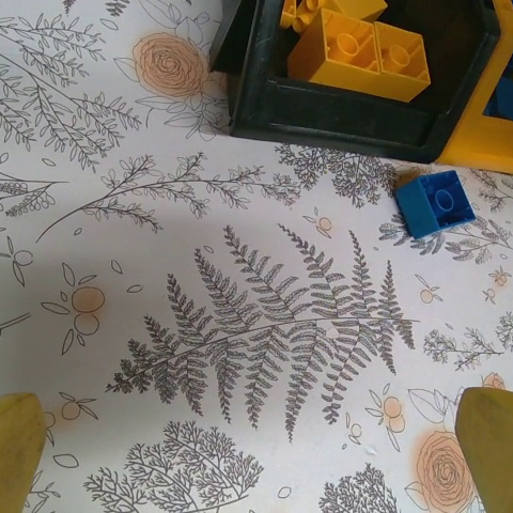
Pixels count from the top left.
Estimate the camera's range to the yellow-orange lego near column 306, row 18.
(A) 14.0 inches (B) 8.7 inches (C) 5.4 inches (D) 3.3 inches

(B)

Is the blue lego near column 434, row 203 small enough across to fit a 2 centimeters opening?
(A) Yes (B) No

(B)

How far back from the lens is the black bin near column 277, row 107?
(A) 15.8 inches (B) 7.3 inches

(B)

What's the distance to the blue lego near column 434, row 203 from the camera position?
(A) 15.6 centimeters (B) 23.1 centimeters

(B)

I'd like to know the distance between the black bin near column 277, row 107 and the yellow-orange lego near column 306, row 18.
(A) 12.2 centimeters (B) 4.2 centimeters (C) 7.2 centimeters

(C)

